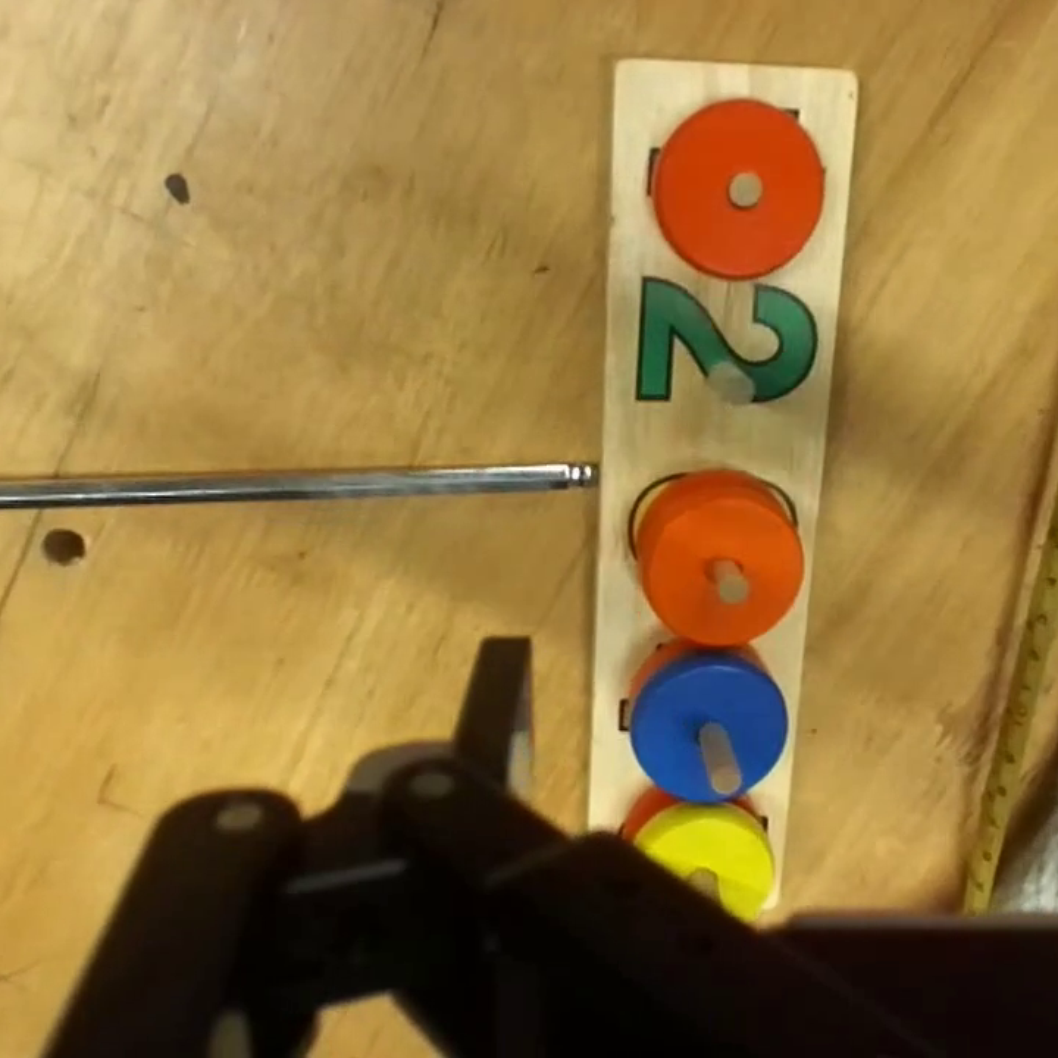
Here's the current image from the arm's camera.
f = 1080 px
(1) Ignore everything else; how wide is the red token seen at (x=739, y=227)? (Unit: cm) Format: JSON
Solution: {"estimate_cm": 3.7}
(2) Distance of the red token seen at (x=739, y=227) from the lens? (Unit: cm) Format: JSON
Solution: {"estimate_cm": 22.9}
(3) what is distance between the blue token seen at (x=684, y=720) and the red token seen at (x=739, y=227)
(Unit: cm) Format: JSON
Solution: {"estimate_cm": 11.4}
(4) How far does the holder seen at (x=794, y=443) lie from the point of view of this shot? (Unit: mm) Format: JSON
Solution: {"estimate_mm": 256}
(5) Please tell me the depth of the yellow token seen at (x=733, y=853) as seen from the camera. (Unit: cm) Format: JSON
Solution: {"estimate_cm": 27.7}
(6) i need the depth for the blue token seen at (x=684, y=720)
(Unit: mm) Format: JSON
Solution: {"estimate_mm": 257}
